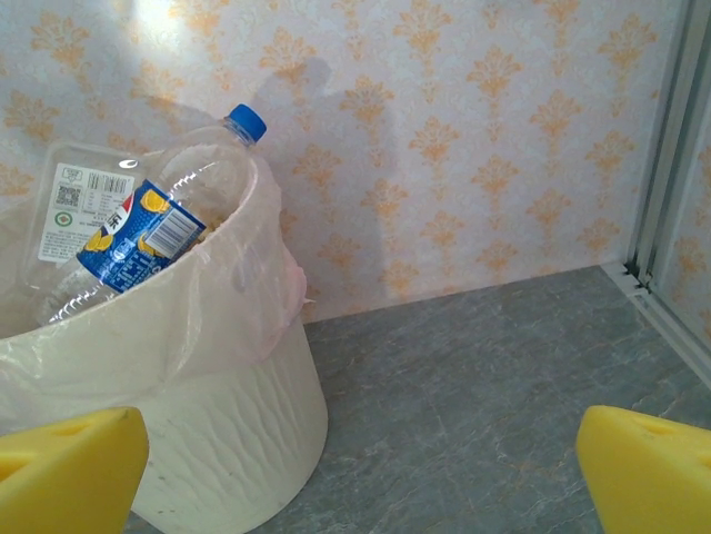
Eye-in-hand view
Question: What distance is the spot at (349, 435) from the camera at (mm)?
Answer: Around 475 mm

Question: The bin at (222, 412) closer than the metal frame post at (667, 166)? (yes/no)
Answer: Yes

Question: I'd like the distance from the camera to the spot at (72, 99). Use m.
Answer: Around 0.457 m

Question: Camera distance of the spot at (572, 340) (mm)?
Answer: Around 514 mm

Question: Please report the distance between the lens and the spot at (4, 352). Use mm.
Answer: Around 223 mm

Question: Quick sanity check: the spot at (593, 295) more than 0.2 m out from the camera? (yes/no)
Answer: Yes

